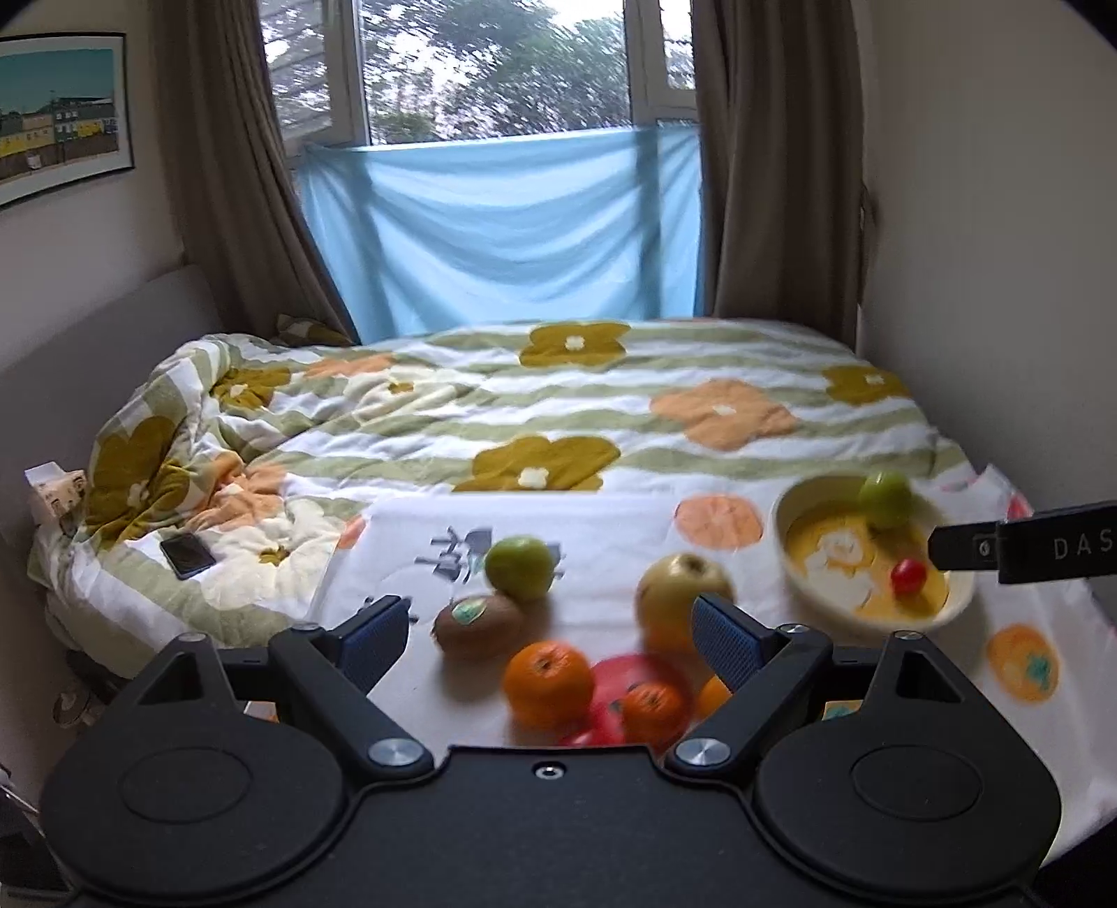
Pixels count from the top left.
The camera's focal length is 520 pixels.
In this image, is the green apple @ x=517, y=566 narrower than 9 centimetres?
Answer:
yes
